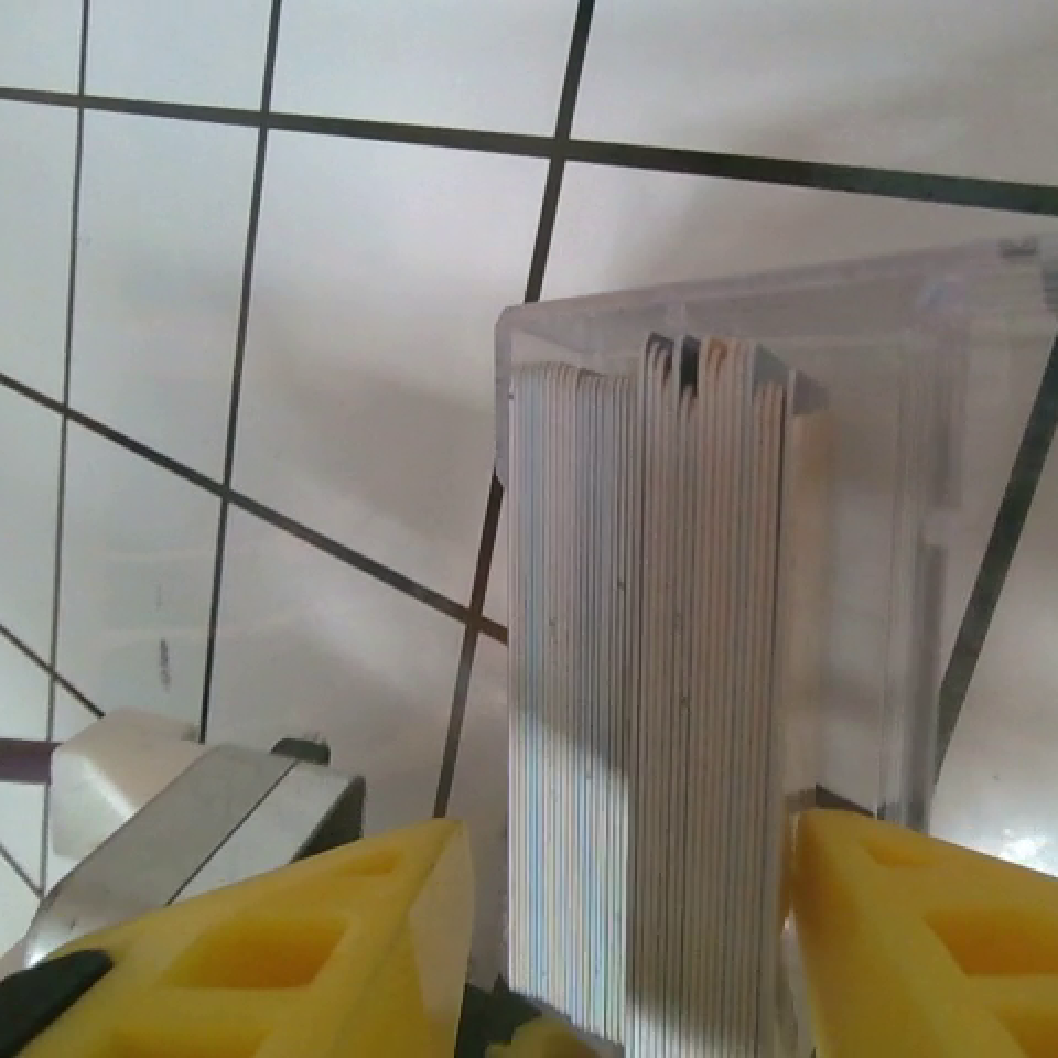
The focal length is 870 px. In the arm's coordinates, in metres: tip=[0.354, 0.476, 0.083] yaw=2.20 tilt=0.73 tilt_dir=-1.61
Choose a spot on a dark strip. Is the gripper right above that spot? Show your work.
Dark strip: pixel (1032, 457)
Spot straight below the gripper: (855, 726)
Offset right in the picture ≈ 0.028 m
Offset up in the picture ≈ 0.044 m
Picture right, in the arm's axes = (cos(yaw), sin(yaw)) = (cos(2.20), sin(2.20)) = (-0.589, 0.808)
Picture up, in the arm's axes = (-sin(yaw), cos(yaw)) = (-0.808, -0.589)
Move = offset right · picture right + offset up · picture up = 0.028 · (-0.589, 0.808) + 0.044 · (-0.808, -0.589) = (-0.052, -0.003) m
Goal = tip + move = (0.354, 0.476) + (-0.052, -0.003) = (0.302, 0.473) m
Distance to move = √((-0.052)² + (-0.003)²) = 0.052 m
Lined up (within 0.02 m)? 0.052 ≥ 0.02, so no
